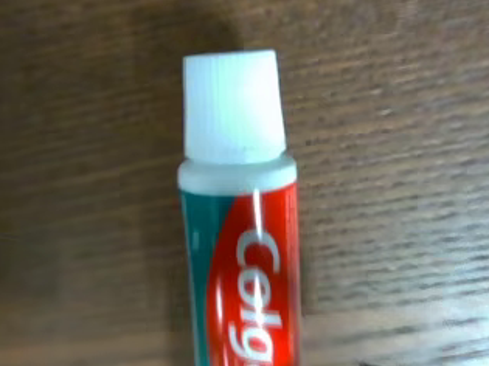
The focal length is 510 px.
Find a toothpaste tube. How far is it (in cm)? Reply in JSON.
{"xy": [238, 174], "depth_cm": 8.9}
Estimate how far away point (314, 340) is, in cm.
11.9
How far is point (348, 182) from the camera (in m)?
0.11
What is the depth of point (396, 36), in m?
0.10
